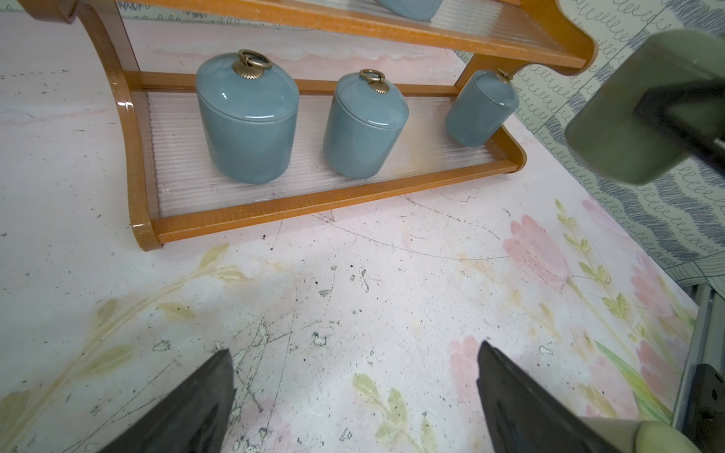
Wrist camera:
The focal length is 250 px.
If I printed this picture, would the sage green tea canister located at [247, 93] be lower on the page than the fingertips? no
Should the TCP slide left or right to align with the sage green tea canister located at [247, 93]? left
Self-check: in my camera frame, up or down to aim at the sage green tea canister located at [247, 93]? up
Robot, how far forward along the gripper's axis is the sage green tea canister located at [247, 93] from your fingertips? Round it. 14 centimetres
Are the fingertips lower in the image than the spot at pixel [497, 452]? no
